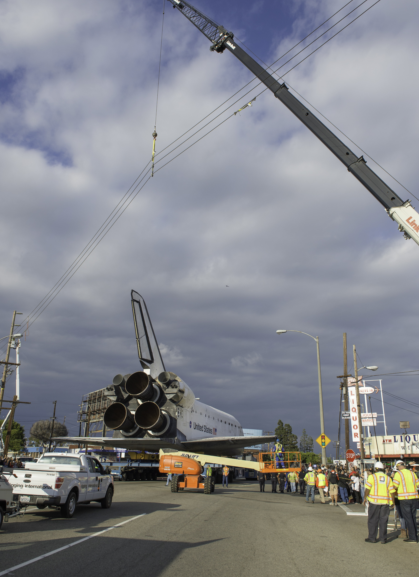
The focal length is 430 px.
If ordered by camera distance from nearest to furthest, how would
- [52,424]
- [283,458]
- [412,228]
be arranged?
1. [412,228]
2. [283,458]
3. [52,424]

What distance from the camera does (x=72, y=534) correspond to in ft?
26.9

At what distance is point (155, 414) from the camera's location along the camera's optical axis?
2116 centimetres

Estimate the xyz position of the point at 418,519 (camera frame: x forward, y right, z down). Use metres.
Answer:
(13.29, 6.43, 7.13)

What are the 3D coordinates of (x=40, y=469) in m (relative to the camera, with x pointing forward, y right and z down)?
(11.04, -4.27, 4.59)

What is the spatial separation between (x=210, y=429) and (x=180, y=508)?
2141 centimetres

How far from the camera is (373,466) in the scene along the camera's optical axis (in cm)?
989

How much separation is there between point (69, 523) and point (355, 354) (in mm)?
23269

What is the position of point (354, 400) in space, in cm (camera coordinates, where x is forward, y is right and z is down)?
(4212, 1420, 1093)

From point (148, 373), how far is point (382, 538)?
58.5 ft

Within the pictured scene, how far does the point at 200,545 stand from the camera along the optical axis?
7.58 meters

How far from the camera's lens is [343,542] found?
853 centimetres

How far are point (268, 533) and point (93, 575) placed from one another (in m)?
5.06

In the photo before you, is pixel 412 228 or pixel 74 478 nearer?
pixel 74 478

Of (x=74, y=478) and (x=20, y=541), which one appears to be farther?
(x=74, y=478)

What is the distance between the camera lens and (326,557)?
6.99 m

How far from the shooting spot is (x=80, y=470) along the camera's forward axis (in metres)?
11.3

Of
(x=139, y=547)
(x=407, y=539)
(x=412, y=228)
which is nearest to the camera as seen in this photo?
(x=139, y=547)

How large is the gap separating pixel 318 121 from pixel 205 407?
77.6 feet

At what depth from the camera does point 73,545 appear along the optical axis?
7.20m

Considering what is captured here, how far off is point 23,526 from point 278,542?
5283 millimetres

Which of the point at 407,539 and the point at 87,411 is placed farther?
the point at 87,411

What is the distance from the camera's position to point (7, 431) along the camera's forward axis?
39.0 meters
